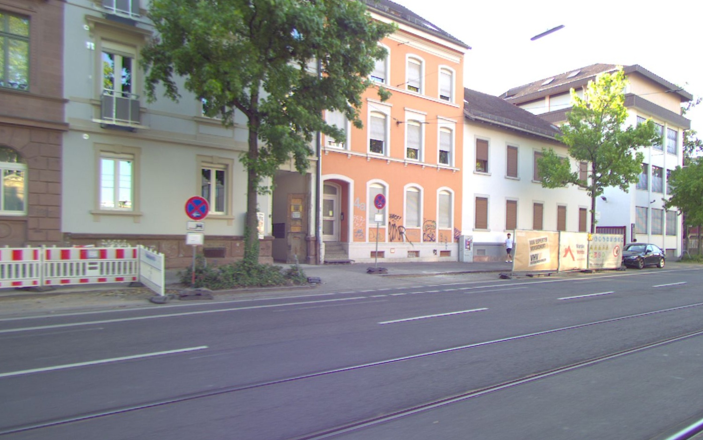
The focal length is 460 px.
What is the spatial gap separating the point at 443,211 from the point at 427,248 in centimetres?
242

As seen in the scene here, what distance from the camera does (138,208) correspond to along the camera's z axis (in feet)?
53.9

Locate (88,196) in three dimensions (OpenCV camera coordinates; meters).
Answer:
(-8.53, -0.71, 15.67)

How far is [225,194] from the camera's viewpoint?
18.2 metres

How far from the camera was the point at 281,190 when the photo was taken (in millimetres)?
22425

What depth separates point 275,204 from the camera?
22979mm

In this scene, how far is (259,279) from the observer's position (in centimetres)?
1336

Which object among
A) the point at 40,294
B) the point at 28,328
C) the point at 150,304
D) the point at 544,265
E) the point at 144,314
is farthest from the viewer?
the point at 544,265

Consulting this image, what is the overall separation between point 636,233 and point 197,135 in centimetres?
3683

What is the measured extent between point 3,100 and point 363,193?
13.2m

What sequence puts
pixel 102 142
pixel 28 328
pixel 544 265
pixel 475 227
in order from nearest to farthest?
pixel 28 328, pixel 102 142, pixel 544 265, pixel 475 227

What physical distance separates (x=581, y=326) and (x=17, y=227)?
52.0ft

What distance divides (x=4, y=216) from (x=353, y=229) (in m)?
12.5

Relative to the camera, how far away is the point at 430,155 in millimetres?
24274

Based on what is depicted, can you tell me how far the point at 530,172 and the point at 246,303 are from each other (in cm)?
2390

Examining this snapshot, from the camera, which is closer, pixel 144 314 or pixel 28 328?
pixel 28 328

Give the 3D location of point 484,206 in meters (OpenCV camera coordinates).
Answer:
(7.91, -0.76, 26.65)

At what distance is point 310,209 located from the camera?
796 inches

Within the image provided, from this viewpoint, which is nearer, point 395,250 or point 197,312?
point 197,312

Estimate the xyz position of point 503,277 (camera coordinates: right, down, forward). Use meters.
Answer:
(5.83, 2.11, 17.05)

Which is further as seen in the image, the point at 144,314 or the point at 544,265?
the point at 544,265

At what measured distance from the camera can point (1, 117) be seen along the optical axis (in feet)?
47.1

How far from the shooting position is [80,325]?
7951 millimetres
